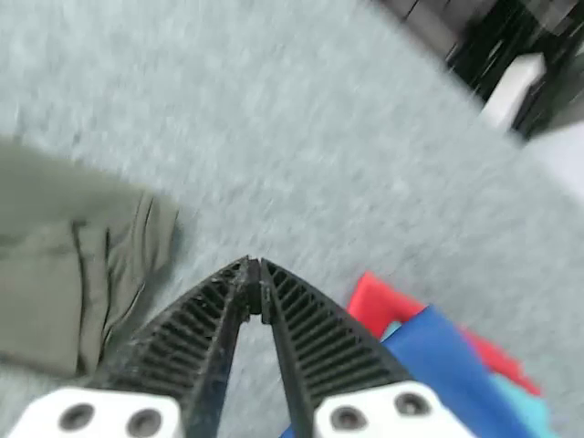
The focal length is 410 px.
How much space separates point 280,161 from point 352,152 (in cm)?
6.1

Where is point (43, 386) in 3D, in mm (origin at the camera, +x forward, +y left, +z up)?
(261, 153, -109)

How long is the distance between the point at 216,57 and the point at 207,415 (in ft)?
0.931

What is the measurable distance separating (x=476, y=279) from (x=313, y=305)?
0.935 feet

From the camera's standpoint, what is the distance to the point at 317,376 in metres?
0.087

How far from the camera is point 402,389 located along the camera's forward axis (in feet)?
0.259

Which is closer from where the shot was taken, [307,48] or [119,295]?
[119,295]

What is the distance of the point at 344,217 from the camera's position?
327 mm

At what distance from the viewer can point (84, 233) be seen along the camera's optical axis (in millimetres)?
279

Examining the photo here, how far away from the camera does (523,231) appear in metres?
0.367

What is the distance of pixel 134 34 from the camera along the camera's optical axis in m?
0.305

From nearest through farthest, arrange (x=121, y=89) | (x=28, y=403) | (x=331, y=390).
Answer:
1. (x=331, y=390)
2. (x=28, y=403)
3. (x=121, y=89)

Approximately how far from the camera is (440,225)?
34.8cm

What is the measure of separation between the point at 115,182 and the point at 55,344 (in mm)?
112

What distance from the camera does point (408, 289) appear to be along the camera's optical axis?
1.090ft

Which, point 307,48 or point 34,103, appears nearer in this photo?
point 34,103

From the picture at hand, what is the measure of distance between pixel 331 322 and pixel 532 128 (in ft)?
3.880

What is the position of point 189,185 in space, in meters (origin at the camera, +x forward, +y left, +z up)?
(0.299, 0.071, 0.020)

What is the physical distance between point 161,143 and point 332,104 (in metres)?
0.139

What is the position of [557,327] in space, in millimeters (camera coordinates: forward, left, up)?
(362, -236, -99)

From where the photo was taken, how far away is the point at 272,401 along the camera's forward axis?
294 mm

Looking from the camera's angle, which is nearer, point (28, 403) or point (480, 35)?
point (28, 403)

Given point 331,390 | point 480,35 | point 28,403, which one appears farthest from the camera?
point 480,35
